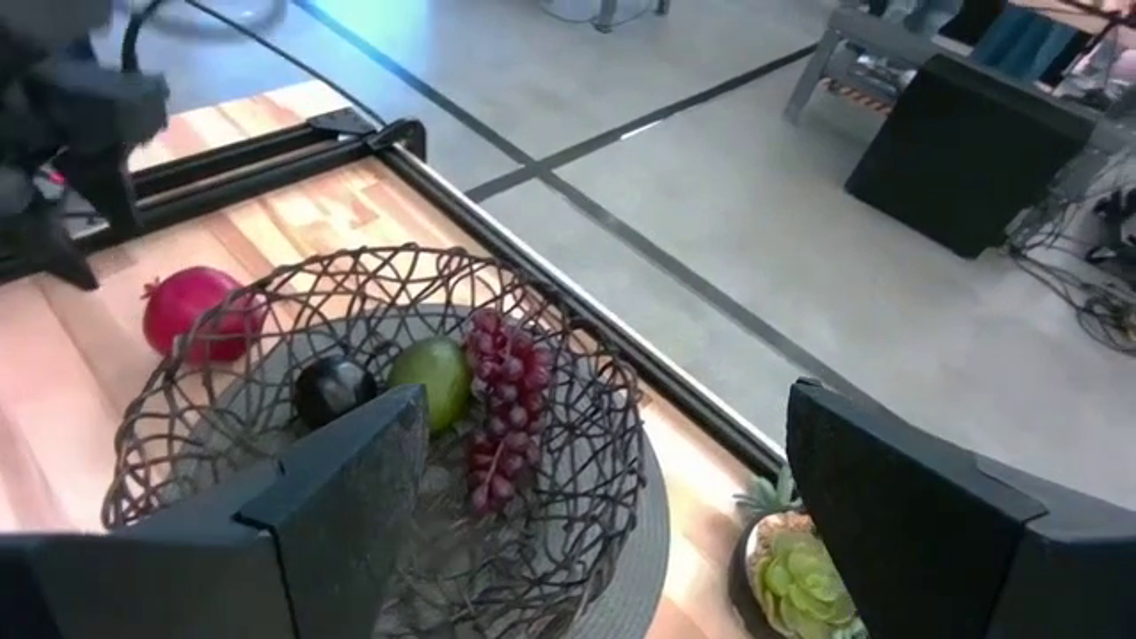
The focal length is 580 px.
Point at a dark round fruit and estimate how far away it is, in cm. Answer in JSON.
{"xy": [338, 387], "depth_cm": 43.0}
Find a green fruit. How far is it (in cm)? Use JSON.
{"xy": [432, 364], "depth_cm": 42.5}
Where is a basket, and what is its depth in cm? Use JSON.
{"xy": [503, 575], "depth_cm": 40.2}
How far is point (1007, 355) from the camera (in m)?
2.003
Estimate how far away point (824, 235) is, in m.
2.297
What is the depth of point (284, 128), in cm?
70.4
